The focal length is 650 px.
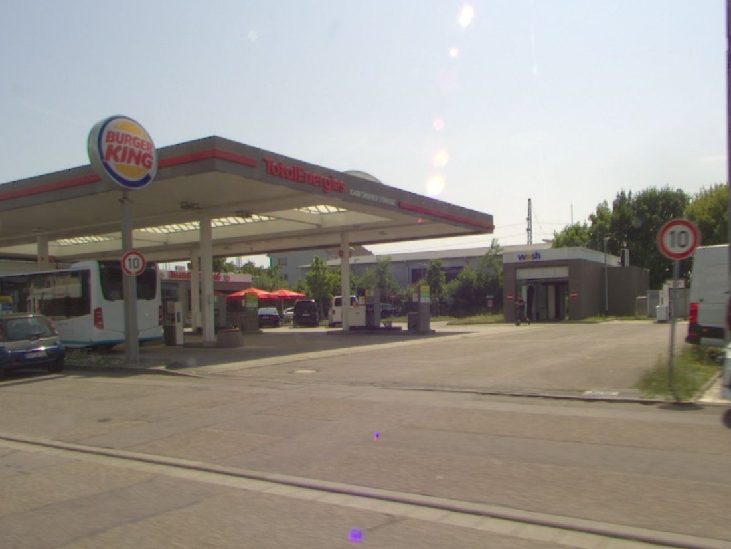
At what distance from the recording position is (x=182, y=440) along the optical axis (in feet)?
26.1

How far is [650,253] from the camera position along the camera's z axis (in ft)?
196

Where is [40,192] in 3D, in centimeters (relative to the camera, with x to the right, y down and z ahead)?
(-1093, -262, 2268)

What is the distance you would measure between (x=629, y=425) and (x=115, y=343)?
21.4 m

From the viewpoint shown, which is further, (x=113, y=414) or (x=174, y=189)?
(x=174, y=189)

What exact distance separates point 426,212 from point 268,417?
1925 centimetres

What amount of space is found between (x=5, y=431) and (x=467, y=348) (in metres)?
13.5

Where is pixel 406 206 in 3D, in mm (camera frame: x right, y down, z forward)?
(1672, -2592, 26146)

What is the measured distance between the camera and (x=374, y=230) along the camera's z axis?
31510mm

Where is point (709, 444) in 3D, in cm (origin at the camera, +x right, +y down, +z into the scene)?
(359, 170, 655)

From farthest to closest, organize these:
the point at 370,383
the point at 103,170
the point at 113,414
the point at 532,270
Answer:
the point at 532,270 → the point at 103,170 → the point at 370,383 → the point at 113,414

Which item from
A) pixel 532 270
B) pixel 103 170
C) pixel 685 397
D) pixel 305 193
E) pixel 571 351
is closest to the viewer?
pixel 685 397

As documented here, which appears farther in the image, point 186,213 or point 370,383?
point 186,213

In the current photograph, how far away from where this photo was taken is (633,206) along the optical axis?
63591 millimetres

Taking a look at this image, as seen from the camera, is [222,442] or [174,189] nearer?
[222,442]

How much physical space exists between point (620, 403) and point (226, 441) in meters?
5.51

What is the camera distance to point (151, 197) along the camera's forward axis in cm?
2289

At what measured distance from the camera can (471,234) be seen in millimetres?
34081

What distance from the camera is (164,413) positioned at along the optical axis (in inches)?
384

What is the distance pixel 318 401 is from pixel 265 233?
23.9 meters

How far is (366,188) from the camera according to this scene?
23.9 meters

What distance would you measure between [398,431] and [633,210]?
2409 inches

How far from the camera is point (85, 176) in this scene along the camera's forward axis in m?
21.1
